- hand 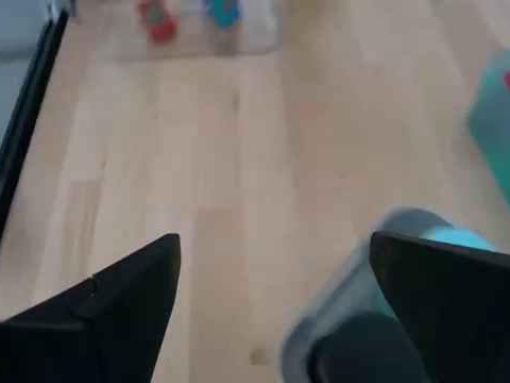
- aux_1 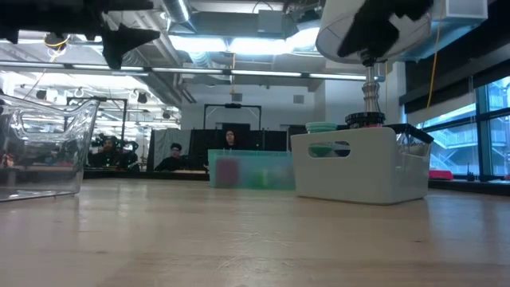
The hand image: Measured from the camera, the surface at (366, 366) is 0.159 metres away.
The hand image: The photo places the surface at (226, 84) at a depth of 0.386 metres.
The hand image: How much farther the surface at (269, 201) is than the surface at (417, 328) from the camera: 0.230 metres.
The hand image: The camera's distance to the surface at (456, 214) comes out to 0.296 metres.
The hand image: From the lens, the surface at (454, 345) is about 0.073 metres away.
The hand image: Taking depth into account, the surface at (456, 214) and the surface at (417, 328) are 0.248 metres apart.
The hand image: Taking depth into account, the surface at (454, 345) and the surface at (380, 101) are 0.323 metres apart.
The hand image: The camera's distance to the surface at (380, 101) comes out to 0.357 metres.
